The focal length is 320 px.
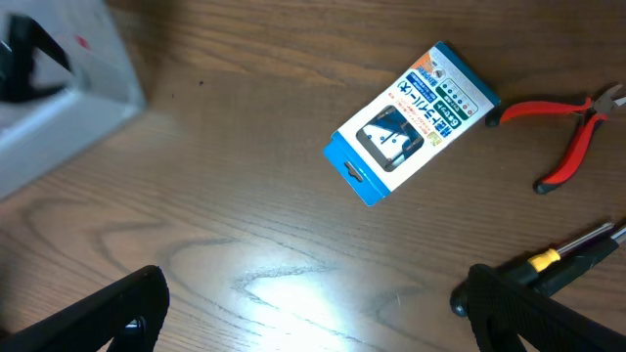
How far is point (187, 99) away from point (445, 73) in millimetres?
271

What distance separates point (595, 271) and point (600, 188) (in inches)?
2.81

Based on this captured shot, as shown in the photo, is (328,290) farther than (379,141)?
Yes

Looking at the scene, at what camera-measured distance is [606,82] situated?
272mm

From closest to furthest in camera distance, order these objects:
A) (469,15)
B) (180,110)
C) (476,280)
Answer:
(476,280) < (469,15) < (180,110)

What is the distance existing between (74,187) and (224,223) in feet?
0.68

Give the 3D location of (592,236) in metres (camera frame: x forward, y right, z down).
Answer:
(0.269, 0.241, 0.053)

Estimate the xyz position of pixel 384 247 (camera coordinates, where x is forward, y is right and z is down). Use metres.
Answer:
(0.308, 0.072, 0.071)

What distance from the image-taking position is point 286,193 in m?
0.33

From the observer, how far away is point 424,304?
298mm

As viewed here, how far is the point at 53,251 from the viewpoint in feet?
1.29

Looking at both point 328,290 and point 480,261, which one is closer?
point 480,261

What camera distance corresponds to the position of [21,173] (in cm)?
36.3

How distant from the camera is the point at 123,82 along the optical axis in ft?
1.14

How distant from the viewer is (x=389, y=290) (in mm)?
305

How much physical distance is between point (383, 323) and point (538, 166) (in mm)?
202

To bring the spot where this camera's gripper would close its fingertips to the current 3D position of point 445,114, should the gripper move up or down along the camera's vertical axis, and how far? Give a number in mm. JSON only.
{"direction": "up", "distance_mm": 88}

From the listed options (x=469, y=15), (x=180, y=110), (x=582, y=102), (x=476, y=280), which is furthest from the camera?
(x=180, y=110)

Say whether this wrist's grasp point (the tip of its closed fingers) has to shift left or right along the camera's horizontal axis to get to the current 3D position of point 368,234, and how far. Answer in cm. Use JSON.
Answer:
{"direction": "right", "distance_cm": 5.7}

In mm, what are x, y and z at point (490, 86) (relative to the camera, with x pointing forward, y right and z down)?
(292, 167, -82)

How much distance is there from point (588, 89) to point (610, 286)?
17.0 cm

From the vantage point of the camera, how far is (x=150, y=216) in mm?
364

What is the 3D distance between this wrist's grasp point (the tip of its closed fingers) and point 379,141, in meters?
0.22

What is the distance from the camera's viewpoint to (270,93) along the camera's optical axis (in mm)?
338

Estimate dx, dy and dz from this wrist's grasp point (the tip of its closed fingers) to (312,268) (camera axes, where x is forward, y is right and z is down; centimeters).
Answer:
(22.7, 0.3, 6.0)

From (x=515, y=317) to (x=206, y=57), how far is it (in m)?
0.37

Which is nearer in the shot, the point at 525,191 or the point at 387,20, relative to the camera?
the point at 525,191
